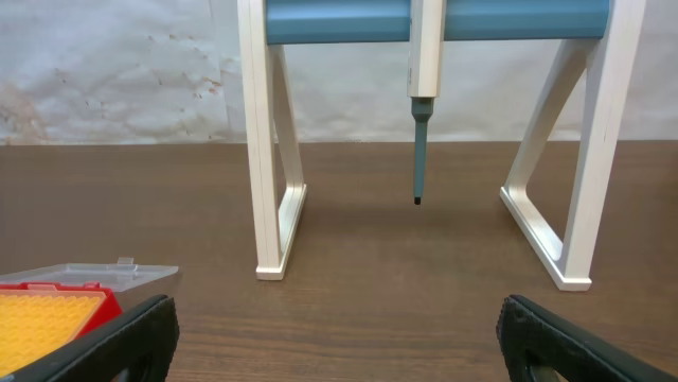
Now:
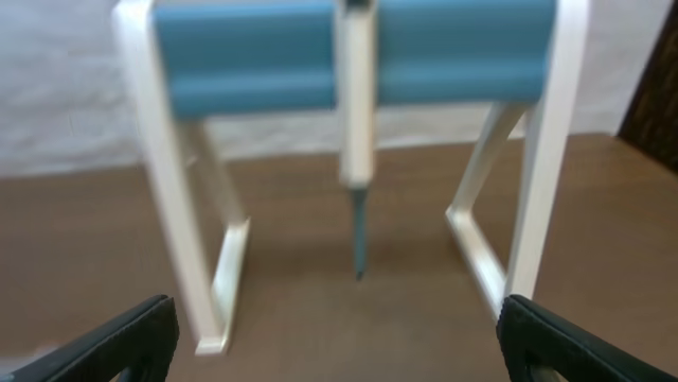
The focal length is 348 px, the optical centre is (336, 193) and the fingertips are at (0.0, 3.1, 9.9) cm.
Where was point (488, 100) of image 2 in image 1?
[552, 36]
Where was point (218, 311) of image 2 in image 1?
[279, 243]
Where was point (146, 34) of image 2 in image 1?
out of view
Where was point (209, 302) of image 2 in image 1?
[276, 230]
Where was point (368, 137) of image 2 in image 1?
[436, 58]
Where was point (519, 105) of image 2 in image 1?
[580, 54]
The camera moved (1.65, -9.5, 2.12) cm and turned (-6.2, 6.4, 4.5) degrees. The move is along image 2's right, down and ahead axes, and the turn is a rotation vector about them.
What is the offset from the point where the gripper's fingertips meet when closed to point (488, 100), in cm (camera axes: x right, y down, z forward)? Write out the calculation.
Same point in image 1: (552, 36)
Lens distortion: small
With the camera's turn undone = (552, 36) rotated by (6.2, -6.4, -4.5) degrees = (498, -16)
Shift in y = -16 - 100 = -116 px
Pixels from centre = -16 - 193 = -209 px
Depth = (focal length * move down - pixels from centre * move ahead) / shift = (348 * (-9.5) - (-209) * 2.12) / (-116) = (-3306 - (-443.08)) / (-116) = -2862.92 / (-116) = 24.7 cm
Right of the camera = (x - centre x) * depth / focal length = (488 - 336) * 24.7 / 348 = 10.8 cm
Down from the camera = (y - centre y) * depth / focal length = (100 - 193) * 24.7 / 348 = -6.6 cm
Offset = (right, down, depth) - fingertips = (10.8, -6.6, 24.7) - (0.0, 3.1, 9.9) = (10.8, -9.7, 14.8) cm
Would the fingertips close on that exact spot? no
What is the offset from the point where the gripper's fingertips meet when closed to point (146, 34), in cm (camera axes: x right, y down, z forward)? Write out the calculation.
Same point in image 1: out of view, so can't triangulate
Estimated depth ~ 21.6 cm
Right of the camera = (x - centre x) * depth / focal length = (146 - 336) * 21.6 / 348 = -11.8 cm
Down from the camera = (y - centre y) * depth / focal length = (34 - 193) * 21.6 / 348 = -9.9 cm
Offset = (right, down, depth) - fingertips = (-11.8, -9.9, 21.6) - (0.0, 3.1, 9.9) = (-11.8, -13.0, 11.7) cm
Would the fingertips close on that exact spot? no
